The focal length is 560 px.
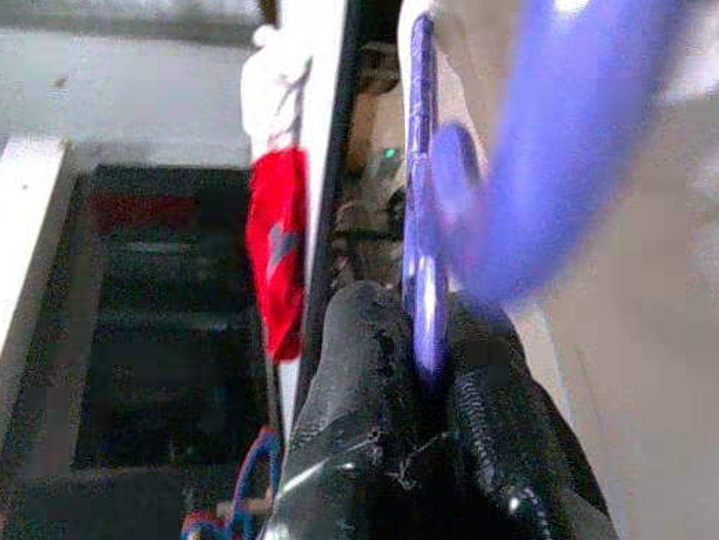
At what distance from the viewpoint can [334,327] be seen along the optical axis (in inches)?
3.11

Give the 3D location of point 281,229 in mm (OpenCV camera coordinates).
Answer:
(-113, -59, 822)

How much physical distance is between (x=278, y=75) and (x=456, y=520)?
2.697 feet

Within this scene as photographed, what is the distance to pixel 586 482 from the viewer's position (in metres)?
0.061

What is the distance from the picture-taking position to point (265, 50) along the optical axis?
0.830 m

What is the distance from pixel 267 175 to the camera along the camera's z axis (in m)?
0.859

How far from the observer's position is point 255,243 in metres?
0.873

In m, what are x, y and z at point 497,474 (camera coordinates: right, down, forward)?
(0.014, 0.021, 0.057)

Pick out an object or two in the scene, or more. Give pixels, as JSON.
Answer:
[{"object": "hanger", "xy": [420, 263]}]

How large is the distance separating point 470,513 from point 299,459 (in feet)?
0.064

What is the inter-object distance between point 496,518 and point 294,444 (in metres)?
0.024

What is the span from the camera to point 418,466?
6.1cm

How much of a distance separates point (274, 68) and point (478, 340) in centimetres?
80.7

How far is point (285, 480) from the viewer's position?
2.42 inches

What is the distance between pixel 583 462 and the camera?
0.063 meters
